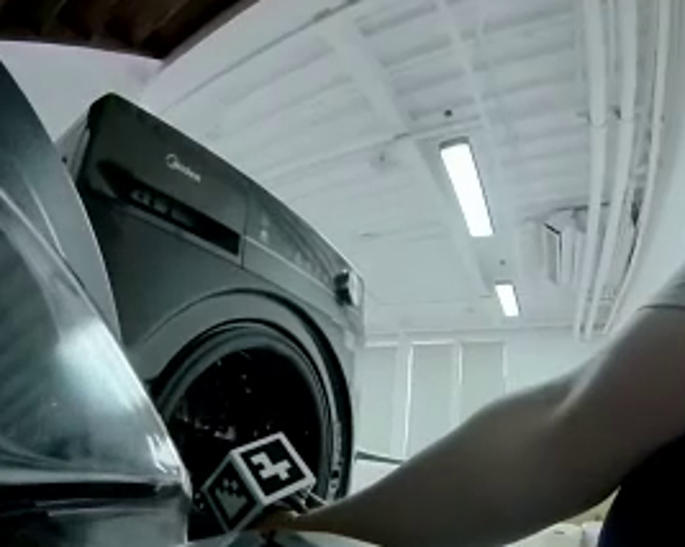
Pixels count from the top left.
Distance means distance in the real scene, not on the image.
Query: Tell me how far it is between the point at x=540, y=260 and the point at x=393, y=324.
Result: ~7.1 ft
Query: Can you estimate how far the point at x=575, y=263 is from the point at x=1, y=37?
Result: ~15.4 ft
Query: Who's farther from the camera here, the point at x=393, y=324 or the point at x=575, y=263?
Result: the point at x=393, y=324
